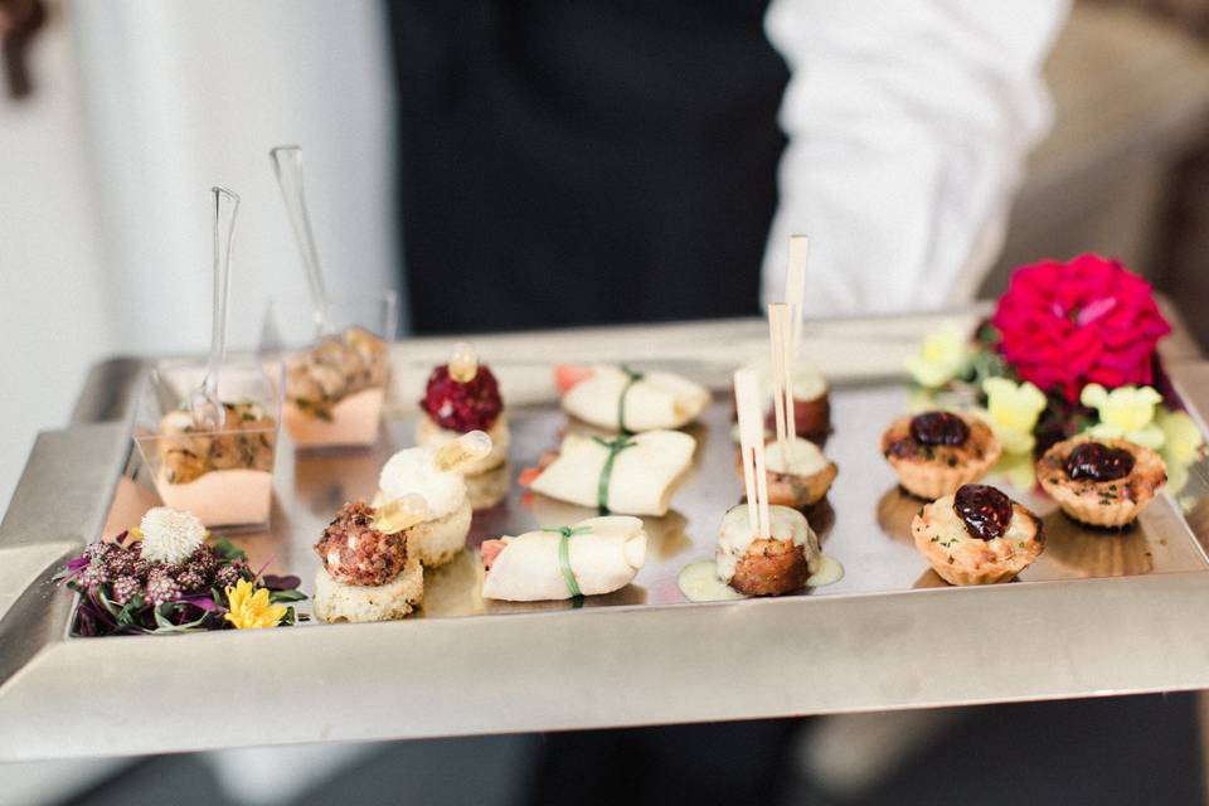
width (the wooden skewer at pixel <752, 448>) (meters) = 0.008
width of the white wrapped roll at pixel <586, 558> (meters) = 0.023
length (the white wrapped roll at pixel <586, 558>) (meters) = 0.059
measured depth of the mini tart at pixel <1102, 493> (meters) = 0.727
